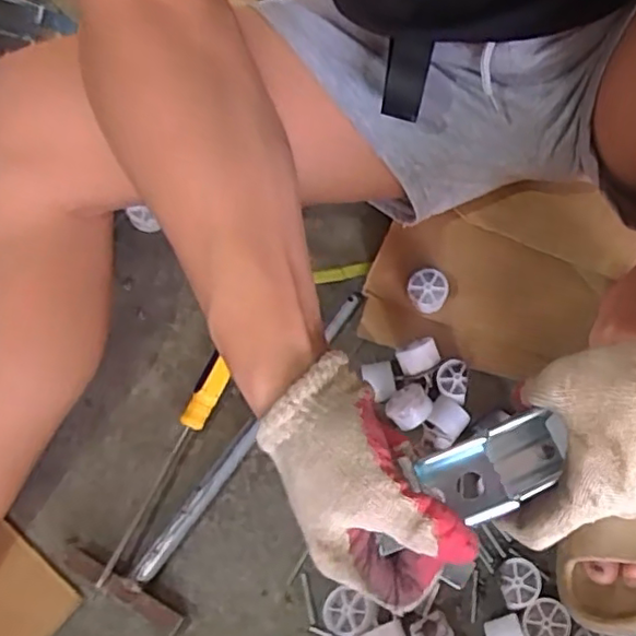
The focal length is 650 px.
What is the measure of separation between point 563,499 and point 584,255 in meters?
0.300

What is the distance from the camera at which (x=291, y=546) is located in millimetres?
533

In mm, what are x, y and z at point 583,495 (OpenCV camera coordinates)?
(134, 90, 303)

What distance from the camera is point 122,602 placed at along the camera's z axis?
0.534 metres

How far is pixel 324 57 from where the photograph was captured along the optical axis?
1.664 ft

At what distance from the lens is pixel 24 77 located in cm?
53.7

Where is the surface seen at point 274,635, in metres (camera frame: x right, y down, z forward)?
(-0.025, 0.239, 0.503)

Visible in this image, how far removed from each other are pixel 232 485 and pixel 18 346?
18.5 centimetres

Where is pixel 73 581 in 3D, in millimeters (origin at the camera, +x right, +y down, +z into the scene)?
(-172, 203, 551)

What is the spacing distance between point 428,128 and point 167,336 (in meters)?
0.302

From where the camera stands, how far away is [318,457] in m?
0.321

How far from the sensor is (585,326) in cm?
52.5

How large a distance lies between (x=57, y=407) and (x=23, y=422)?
24mm

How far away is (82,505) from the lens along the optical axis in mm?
589

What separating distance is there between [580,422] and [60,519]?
1.465ft

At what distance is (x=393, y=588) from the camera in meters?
0.333

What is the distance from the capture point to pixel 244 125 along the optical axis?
37.2cm

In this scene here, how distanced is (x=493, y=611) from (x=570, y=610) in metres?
0.064
